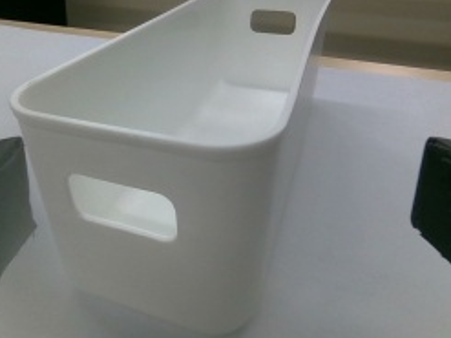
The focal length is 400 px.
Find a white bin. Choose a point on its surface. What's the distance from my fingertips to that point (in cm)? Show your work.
Where the fingertips would meet: pixel (215, 146), depth ≈ 11.2 cm
White bin: pixel (154, 119), depth ≈ 26.2 cm
Forward = object depth - fingertip depth = 26.2 - 11.2 = 15.0 cm
Right of the fingertips ≈ -2.8 cm
Down from the fingertips ≈ -0.9 cm
Straight-line distance = √(forward² + right² + down²) = √(15.0² + (-2.8)² + (-0.9)²) = 15.3 cm
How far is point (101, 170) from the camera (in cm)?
13.2
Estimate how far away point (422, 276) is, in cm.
19.2
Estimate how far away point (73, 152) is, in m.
0.132
